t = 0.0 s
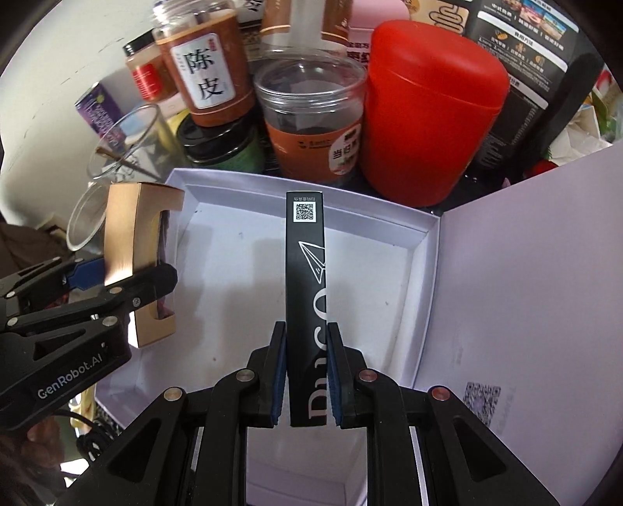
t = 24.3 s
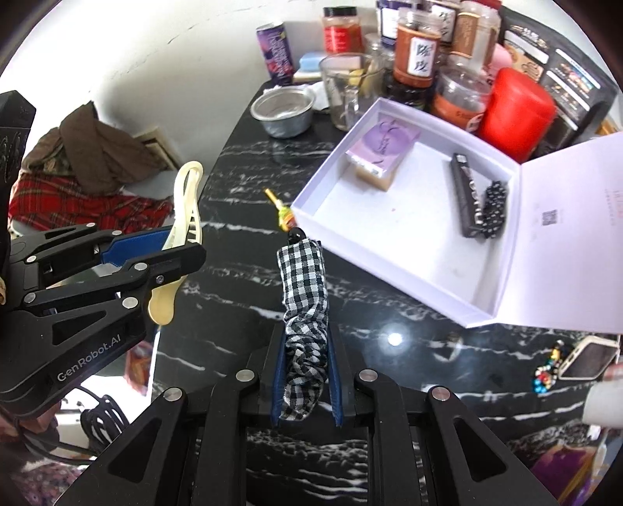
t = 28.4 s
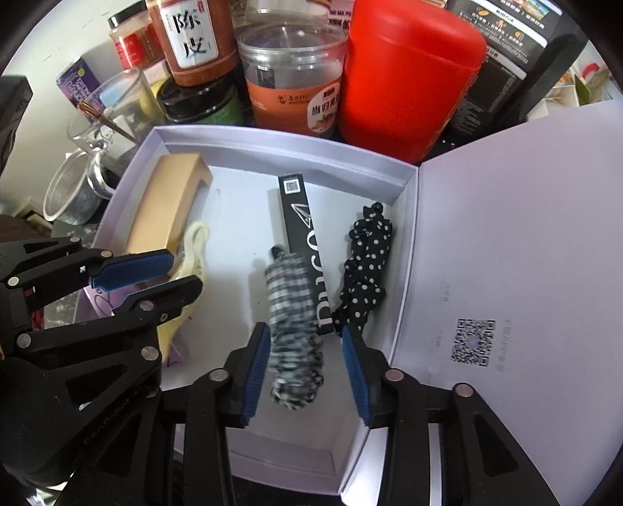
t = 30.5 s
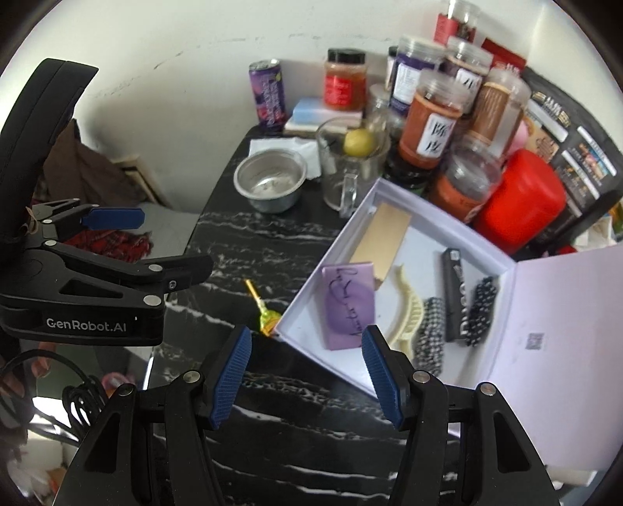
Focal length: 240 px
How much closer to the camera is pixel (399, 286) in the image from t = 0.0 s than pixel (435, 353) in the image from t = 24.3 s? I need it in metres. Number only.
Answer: 0.028
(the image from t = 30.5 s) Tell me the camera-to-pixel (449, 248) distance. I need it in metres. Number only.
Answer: 0.269
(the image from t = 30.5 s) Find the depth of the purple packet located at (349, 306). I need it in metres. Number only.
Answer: 0.235
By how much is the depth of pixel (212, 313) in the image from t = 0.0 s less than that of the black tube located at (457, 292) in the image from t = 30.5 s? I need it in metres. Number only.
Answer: 0.054
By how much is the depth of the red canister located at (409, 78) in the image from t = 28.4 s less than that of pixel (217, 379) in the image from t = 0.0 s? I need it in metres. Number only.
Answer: 0.063
